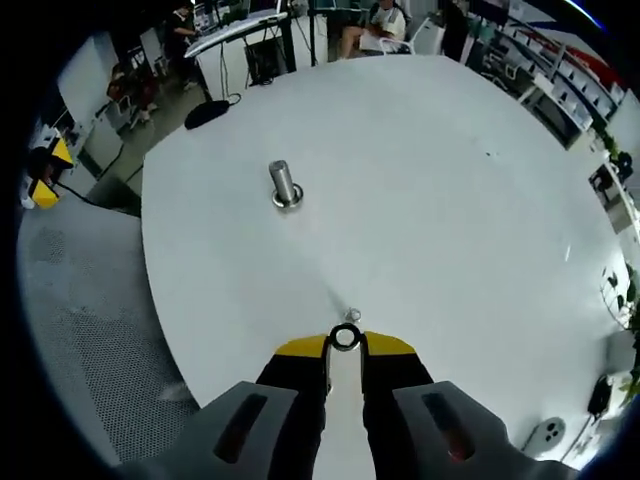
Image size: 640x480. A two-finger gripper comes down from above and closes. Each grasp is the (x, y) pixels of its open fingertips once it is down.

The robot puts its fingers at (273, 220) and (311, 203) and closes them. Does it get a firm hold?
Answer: No

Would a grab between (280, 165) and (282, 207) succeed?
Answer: Yes

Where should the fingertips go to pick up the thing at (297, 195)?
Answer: [[266, 191], [301, 178]]

